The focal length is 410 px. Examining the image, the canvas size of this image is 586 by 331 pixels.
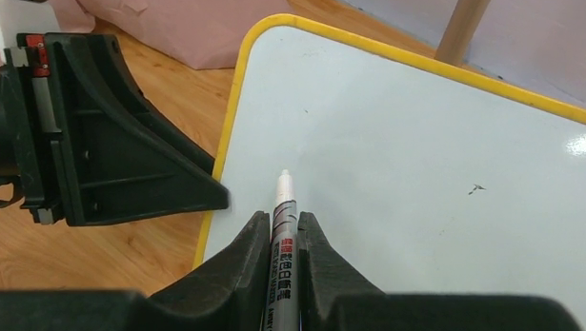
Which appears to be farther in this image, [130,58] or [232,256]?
[130,58]

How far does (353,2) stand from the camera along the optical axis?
0.620 m

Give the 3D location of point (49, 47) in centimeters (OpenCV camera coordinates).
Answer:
(-11.6, -5.6, 19.6)

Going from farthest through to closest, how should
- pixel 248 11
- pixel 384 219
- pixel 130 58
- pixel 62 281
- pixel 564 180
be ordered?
pixel 248 11 → pixel 130 58 → pixel 62 281 → pixel 384 219 → pixel 564 180

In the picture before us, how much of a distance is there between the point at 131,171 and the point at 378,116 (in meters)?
0.135

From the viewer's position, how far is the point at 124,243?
393 millimetres

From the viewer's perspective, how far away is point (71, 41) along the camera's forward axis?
0.654ft

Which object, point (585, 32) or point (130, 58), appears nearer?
point (585, 32)

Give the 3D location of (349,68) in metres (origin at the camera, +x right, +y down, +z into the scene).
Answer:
(0.028, -0.049, 0.204)

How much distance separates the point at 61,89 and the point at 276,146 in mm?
110

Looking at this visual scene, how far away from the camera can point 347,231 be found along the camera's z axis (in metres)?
0.227

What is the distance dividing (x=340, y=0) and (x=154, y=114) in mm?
457

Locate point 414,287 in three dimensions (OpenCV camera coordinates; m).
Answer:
(0.066, 0.067, 0.221)

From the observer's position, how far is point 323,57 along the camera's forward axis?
0.680 feet

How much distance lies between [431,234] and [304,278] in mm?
132

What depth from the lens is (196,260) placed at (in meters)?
0.270

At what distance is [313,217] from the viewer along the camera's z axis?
5.57 inches

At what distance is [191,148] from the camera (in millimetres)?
253

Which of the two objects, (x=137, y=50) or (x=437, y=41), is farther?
(x=437, y=41)

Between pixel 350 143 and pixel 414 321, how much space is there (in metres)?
0.184

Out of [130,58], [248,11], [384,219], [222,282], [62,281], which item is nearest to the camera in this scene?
[222,282]

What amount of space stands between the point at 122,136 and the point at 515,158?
0.644 ft

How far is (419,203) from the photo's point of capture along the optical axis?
209 millimetres
